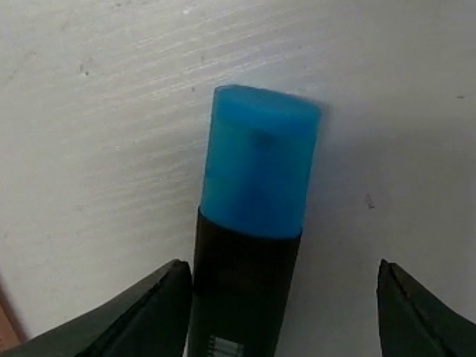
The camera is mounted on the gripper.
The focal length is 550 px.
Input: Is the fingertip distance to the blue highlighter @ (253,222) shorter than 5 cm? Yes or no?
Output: yes
